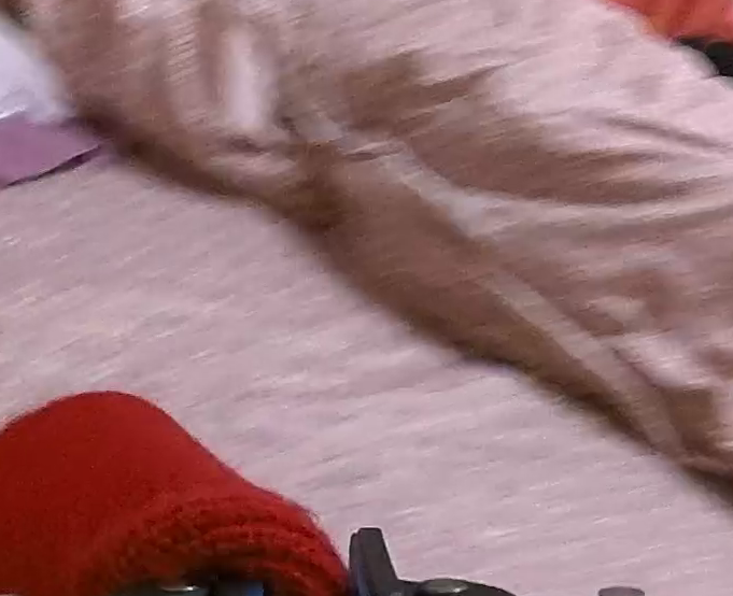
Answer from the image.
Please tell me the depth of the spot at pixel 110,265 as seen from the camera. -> 46.4 cm
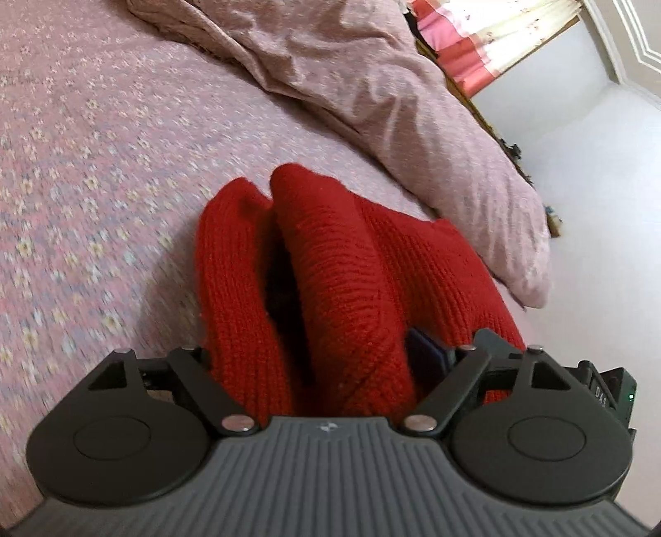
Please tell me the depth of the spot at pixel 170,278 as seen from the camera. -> 17.7 cm
